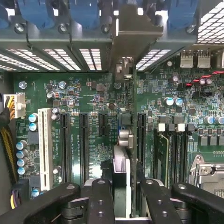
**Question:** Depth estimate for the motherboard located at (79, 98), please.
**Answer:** 198 millimetres

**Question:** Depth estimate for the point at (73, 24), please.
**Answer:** 86 millimetres

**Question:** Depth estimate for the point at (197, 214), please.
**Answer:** 92 millimetres

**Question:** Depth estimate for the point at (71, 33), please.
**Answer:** 88 millimetres

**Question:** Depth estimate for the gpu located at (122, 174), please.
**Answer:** 119 millimetres

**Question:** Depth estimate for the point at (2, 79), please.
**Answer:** 186 millimetres

